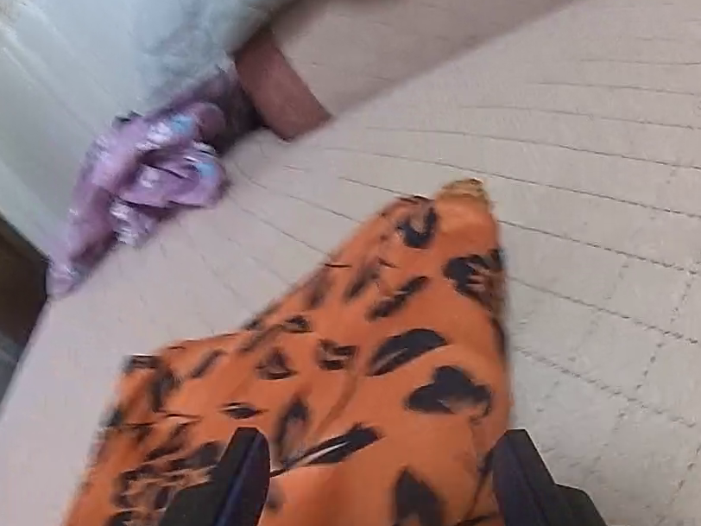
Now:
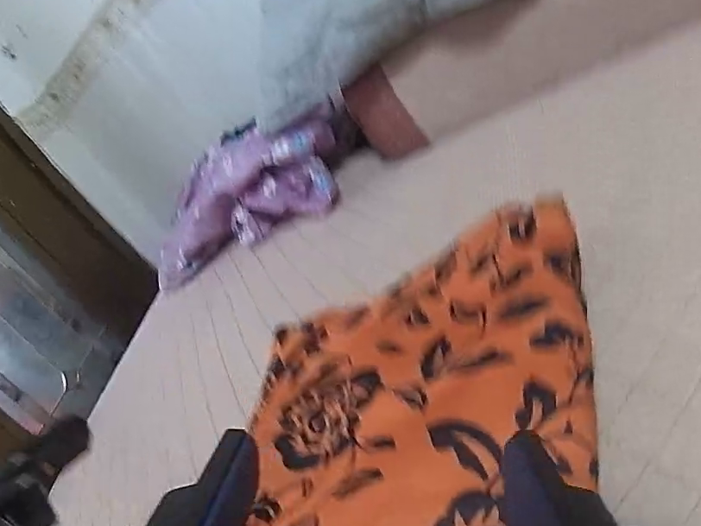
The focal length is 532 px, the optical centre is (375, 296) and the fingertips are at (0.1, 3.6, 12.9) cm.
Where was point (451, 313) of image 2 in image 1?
[320, 349]
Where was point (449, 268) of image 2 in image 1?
[323, 289]
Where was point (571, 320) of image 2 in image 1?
[471, 349]
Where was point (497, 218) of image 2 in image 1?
[387, 222]
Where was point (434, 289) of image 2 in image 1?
[303, 318]
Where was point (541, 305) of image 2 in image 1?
[433, 332]
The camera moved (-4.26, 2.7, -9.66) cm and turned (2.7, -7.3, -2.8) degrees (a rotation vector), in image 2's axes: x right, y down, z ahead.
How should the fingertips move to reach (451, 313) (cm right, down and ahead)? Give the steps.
Same point in image 1: (320, 349)
Lens distortion: small
With the camera's turn undone = (320, 349) rotated by (-2.7, 7.3, 2.8) degrees = (385, 373)
Parallax in x = 385 - 451 = -66 px
Pixels from centre = 385 - 375 = 10 px
Depth = (focal length * move right - pixels from centre * move ahead) / parallax = (532 * (-4.26) - 10 * (-9.66)) / (-66) = (-2266.32 - (-96.6)) / (-66) = -2169.72 / (-66) = 32.9 cm
Right of the camera = (x - centre x) * depth / focal length = (451 - 375) * 32.9 / 532 = 4.7 cm
Down from the camera = (y - centre y) * depth / focal length = (313 - 296) * 32.9 / 532 = 1.1 cm
Offset = (right, down, depth) - fingertips = (4.7, 1.1, 32.9) - (0.1, 3.6, 12.9) = (4.6, -2.5, 20.0) cm
Between the fingers? no
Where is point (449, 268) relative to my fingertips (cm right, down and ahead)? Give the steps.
Same point in image 1: (323, 289)
Lens distortion: small
With the camera's turn undone = (323, 289) rotated by (-2.7, 7.3, 2.8) degrees = (391, 313)
Parallax in x = 391 - 449 = -58 px
Pixels from centre = 391 - 375 = 16 px
Depth = (focal length * move right - pixels from centre * move ahead) / parallax = (532 * (-4.26) - 16 * (-9.66)) / (-58) = (-2266.32 - (-154.56)) / (-58) = -2111.76 / (-58) = 36.4 cm
Right of the camera = (x - centre x) * depth / focal length = (449 - 375) * 36.4 / 532 = 5.1 cm
Down from the camera = (y - centre y) * depth / focal length = (268 - 296) * 36.4 / 532 = -1.9 cm
Offset = (right, down, depth) - fingertips = (5.1, -1.9, 36.4) - (0.1, 3.6, 12.9) = (5.0, -5.5, 23.5) cm
Between the fingers? no
